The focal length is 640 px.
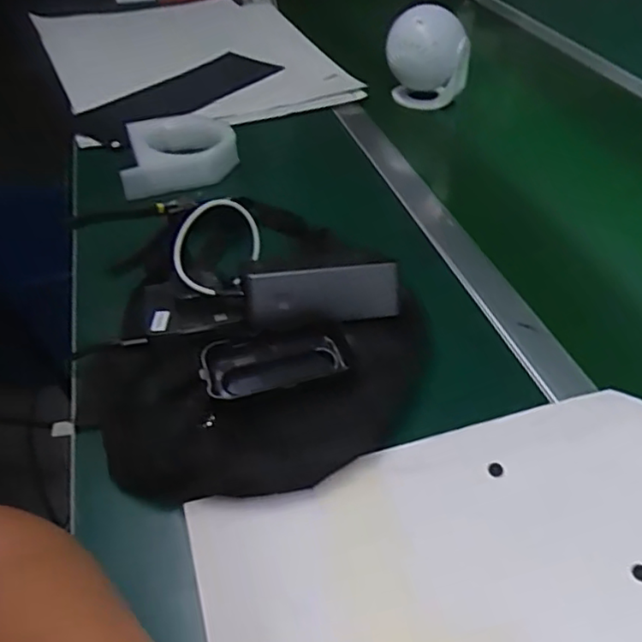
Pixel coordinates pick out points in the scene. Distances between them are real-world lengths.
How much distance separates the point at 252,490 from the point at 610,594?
0.741 feet

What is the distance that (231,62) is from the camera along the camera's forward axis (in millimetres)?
1085

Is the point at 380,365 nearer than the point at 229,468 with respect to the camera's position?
No

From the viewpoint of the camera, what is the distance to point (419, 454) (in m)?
0.450

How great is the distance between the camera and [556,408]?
0.473 metres

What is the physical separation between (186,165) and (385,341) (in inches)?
14.16

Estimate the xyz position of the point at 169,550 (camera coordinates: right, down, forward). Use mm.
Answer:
(-99, 151, 422)

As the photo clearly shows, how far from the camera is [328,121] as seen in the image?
0.900 metres

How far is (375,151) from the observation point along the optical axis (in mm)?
927

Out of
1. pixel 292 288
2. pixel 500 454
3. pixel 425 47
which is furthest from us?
pixel 425 47

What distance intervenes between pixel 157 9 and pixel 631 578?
4.593ft

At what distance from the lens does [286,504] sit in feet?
1.353

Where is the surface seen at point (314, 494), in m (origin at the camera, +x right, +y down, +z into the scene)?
(-0.004, 0.113, 0.418)

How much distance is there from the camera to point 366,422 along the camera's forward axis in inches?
17.98

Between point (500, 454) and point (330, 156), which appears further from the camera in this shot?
point (330, 156)

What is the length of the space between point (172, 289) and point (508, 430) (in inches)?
11.34

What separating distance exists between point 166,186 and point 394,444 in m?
0.424

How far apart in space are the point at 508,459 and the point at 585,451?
0.174 feet

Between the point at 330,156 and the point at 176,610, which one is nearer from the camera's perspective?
the point at 176,610

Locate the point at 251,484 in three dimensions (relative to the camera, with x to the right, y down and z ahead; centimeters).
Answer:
(-4.6, 10.8, 42.4)

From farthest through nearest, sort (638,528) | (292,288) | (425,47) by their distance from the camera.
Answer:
(425,47), (292,288), (638,528)

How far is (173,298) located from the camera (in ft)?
1.720

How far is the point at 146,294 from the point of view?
546 mm
